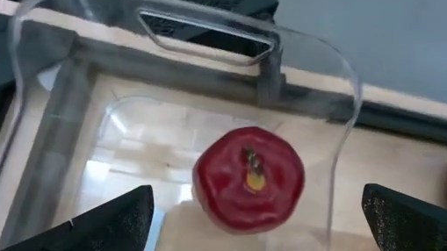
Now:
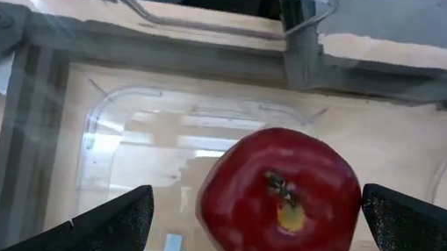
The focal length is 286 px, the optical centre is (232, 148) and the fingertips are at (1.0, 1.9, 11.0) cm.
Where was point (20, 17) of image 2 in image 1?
[70, 38]
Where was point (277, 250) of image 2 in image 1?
[244, 203]
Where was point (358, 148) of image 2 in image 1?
[304, 152]
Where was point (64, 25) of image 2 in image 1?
[101, 46]
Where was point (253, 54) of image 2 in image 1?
[234, 78]
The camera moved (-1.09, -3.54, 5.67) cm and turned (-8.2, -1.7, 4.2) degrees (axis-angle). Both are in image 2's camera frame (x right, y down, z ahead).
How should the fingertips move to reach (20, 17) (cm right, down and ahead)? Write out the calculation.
Same point in image 1: (70, 38)
Lens distortion: small
Corrected for the turn = (70, 38) rotated by (8.2, 1.7, -4.2) degrees = (61, 3)
Parallax in x = 61 - 20 = 41 px
Pixels from centre = 61 - 232 = -171 px
Depth = (focal length * move right - pixels from centre * move ahead) / parallax = (286 * (-1.09) - (-171) * 5.67) / 41 = (-311.74 - (-969.57)) / 41 = 657.83 / 41 = 16.0 cm
Right of the camera ~ -12.1 cm
Down from the camera ~ -7.5 cm
Offset = (right, down, depth) - fingertips = (-12.1, -7.5, 16.0) - (1.0, 1.9, 11.0) = (-13.1, -9.4, 5.0) cm
Between the fingers? no
